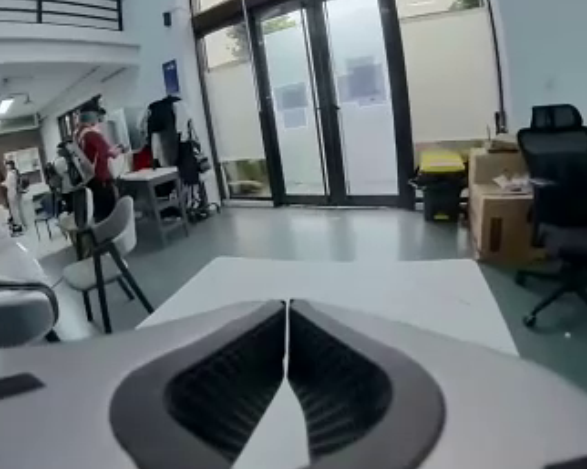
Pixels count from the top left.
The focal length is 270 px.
Point (x=518, y=137) and point (x=174, y=103): distance? (Unit: feet) Roughly is fine.
Answer: 12
Verify: point (x=432, y=247) has smaller depth from the camera than point (x=181, y=199). Yes or no?
Answer: yes
Point (x=174, y=103) is how far from the camera? (Unit: feet) Roughly is fine.
Answer: 10
